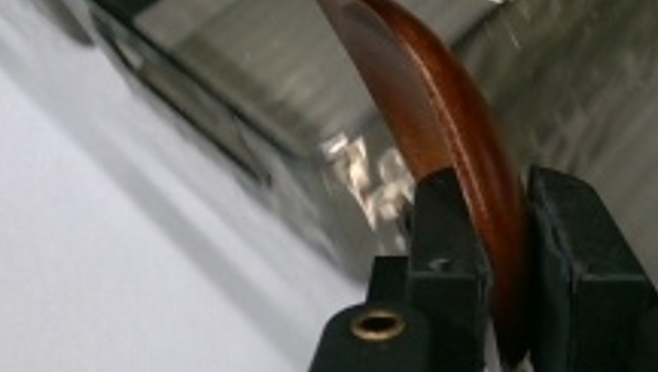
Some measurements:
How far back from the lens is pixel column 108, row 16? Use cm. 20
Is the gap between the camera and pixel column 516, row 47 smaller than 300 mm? Yes
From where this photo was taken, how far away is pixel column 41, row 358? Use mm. 231
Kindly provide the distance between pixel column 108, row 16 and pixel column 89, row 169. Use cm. 9
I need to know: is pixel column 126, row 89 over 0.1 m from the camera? Yes
